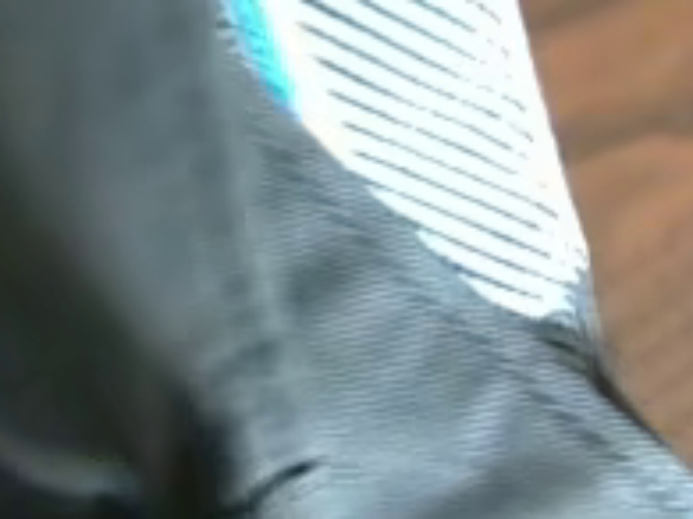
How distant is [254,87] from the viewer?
0.107 m

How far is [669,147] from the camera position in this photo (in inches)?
5.38

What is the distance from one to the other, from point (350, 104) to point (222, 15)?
16 millimetres

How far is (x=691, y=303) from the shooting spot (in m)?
0.145

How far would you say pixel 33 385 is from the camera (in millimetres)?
104

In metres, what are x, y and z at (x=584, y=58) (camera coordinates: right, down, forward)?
(0.025, -0.022, 0.127)

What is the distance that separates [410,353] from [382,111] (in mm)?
26

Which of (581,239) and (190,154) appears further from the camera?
(581,239)

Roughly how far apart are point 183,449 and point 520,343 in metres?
0.040

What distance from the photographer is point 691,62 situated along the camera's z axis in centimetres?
13.5

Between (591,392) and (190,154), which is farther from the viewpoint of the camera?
(591,392)

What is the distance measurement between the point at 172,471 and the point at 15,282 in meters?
0.026

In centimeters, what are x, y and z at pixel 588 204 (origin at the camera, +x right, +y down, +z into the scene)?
(2.6, -0.6, 13.3)

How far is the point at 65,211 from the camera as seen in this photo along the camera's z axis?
10.1cm

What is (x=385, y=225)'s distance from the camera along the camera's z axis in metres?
0.118

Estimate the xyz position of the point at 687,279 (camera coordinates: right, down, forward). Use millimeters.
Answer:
(40, 2, 144)

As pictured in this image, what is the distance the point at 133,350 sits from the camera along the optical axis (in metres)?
0.108

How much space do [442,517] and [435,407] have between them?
0.045 ft

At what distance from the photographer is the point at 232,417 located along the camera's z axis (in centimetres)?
11.5
